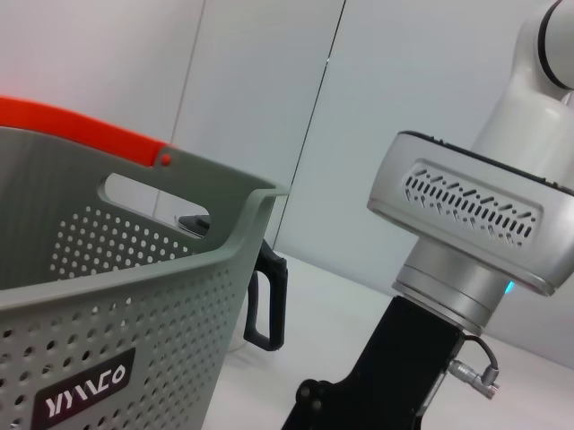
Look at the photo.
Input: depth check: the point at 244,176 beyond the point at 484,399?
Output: nope
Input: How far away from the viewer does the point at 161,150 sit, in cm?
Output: 43.9
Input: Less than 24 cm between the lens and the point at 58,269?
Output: nope
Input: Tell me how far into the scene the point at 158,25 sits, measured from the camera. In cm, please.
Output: 57.5
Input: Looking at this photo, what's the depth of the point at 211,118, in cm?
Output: 70.7
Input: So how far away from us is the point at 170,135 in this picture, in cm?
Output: 64.6
